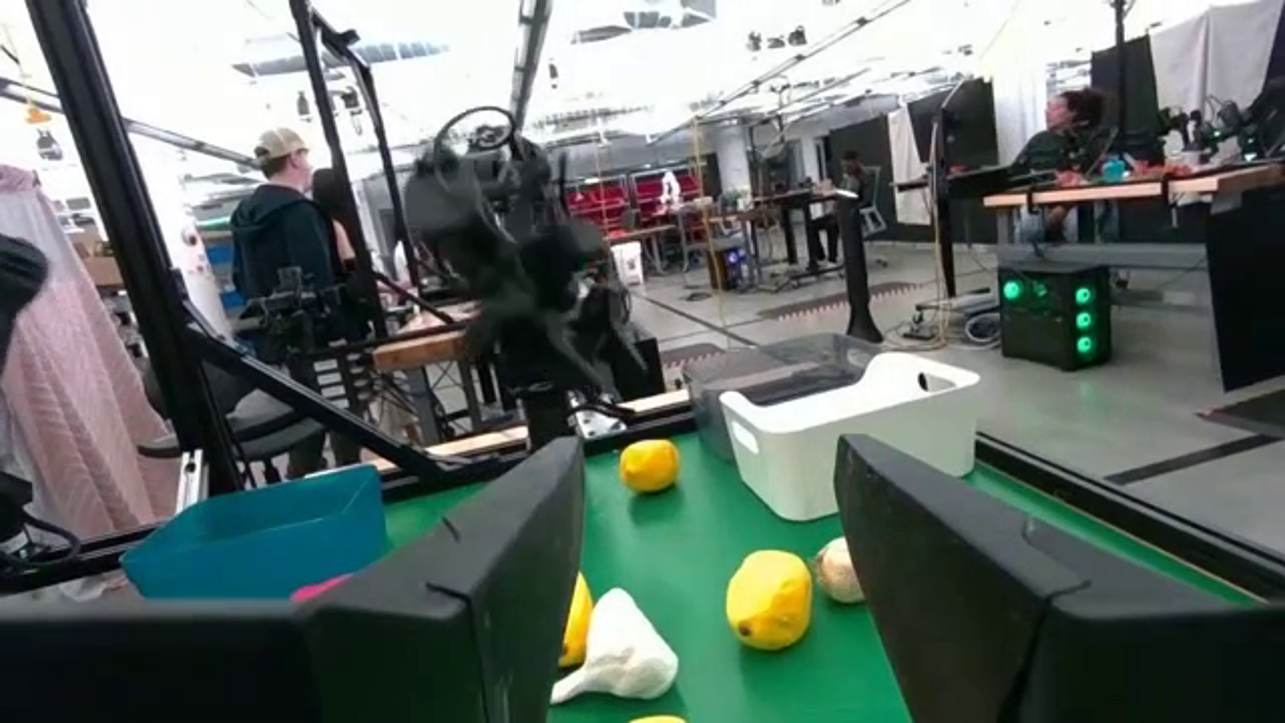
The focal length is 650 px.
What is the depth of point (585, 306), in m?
0.59
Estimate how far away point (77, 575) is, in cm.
69.6
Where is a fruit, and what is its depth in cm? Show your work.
Pixel: (769, 589)
Edges: (769, 551), (769, 649)
Size in pixels = 649 - 551 = 98 px
Actual size ~ 5.6 cm
Distance = focal length * actual size / size in pixels = 650 * 5.6 / 98 = 37.1 cm
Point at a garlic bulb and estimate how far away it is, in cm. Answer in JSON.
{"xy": [836, 573], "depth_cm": 41.1}
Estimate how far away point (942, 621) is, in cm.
7.4
